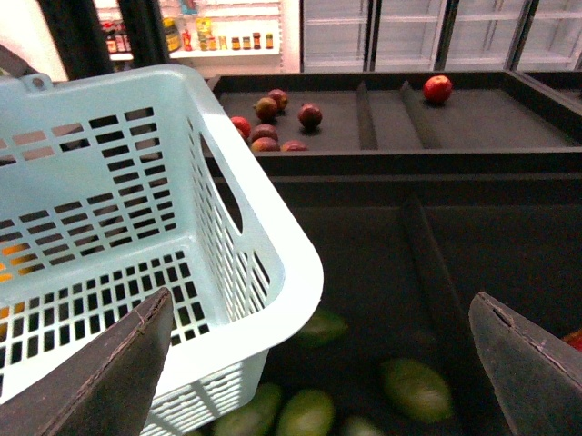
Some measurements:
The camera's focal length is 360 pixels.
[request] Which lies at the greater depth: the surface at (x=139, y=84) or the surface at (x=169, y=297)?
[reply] Given the surface at (x=139, y=84) and the surface at (x=169, y=297), the farther one from the lens is the surface at (x=139, y=84).
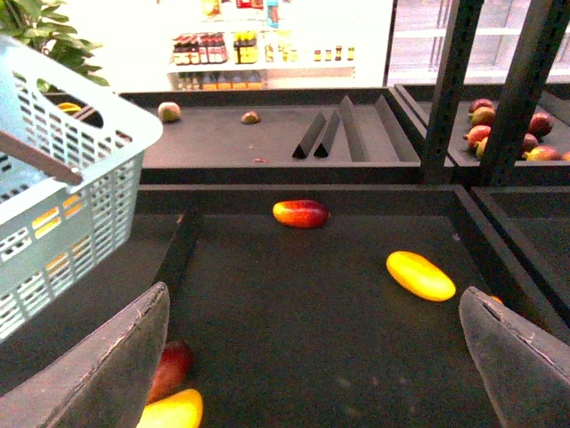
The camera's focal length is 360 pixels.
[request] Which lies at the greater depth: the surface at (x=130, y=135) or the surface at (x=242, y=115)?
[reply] Given the surface at (x=130, y=135) and the surface at (x=242, y=115), the farther one from the lens is the surface at (x=242, y=115).
